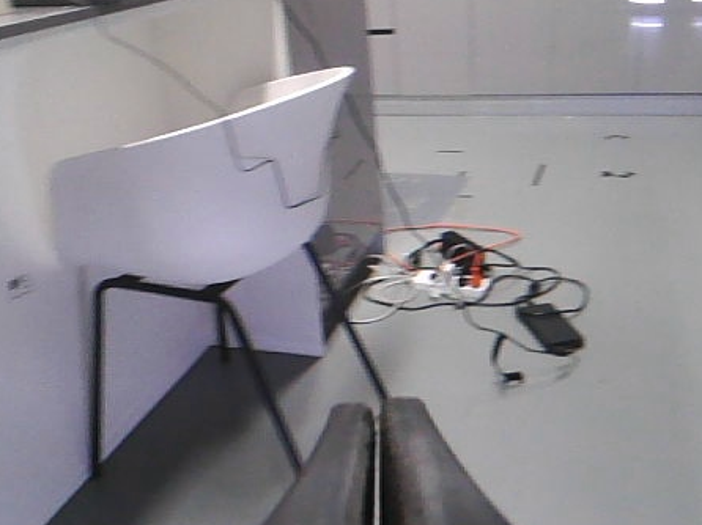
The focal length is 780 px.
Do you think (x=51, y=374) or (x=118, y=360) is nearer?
(x=51, y=374)

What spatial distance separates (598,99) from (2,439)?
3.259 metres

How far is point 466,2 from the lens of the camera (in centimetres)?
382.4

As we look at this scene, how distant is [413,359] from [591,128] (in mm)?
2158

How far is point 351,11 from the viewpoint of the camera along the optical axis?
2.031m

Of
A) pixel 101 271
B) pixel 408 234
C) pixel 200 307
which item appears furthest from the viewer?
pixel 408 234

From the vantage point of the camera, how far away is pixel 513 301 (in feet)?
7.018

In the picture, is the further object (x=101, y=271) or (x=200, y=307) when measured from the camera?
(x=200, y=307)

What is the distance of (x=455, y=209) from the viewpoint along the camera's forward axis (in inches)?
111.15

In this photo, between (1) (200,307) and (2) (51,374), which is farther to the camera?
(1) (200,307)

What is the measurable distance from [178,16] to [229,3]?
4.55 inches

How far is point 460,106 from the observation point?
4.067m

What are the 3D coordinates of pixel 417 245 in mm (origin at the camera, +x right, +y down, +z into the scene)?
(220, -54, 2545)

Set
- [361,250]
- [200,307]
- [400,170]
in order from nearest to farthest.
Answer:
[200,307]
[361,250]
[400,170]

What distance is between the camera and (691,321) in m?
1.966

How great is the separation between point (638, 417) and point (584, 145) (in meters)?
1.991

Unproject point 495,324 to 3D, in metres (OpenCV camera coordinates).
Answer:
(0.378, 0.164, 2.030)

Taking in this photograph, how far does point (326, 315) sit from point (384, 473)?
198.3cm

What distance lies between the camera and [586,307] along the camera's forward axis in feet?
6.826

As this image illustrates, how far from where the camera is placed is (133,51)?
158.7 centimetres

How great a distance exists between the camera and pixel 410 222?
9.013ft

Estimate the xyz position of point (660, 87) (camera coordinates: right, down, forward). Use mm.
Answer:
(1482, -842, 3699)

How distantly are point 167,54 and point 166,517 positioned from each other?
37.60 inches
